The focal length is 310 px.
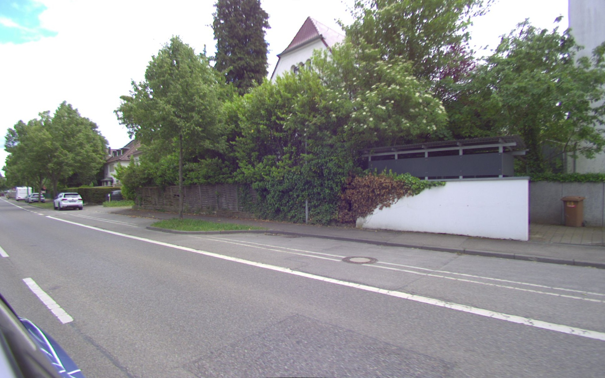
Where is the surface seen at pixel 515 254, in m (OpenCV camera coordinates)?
(4.77, 1.40, 6.88)

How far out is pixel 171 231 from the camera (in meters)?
12.0

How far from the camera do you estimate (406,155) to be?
11815mm

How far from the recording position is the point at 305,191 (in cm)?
1259

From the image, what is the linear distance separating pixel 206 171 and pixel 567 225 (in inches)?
616

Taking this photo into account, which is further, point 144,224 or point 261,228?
point 144,224

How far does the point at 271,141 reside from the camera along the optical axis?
616 inches

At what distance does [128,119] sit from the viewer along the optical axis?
22.1 m

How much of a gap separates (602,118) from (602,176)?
171 cm

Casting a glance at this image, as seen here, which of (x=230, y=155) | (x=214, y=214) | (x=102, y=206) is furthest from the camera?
(x=102, y=206)

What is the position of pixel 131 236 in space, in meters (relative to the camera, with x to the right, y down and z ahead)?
(-5.95, 1.68, 11.26)

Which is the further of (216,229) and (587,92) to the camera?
(216,229)

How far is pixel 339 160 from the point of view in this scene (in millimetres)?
11093

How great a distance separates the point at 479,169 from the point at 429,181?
4.42 feet

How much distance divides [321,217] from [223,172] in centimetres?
655

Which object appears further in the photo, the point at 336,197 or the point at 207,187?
the point at 207,187

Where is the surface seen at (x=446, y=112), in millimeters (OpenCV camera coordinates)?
(4674, -2308, 9884)

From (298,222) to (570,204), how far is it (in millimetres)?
9019

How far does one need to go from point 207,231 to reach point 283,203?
3.43 m

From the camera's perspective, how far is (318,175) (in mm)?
11985

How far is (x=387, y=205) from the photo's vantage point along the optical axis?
10.6 metres

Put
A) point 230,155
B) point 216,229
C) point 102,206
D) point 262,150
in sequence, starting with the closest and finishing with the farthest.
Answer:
point 216,229 → point 262,150 → point 230,155 → point 102,206

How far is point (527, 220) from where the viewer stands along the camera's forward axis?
8.02 m
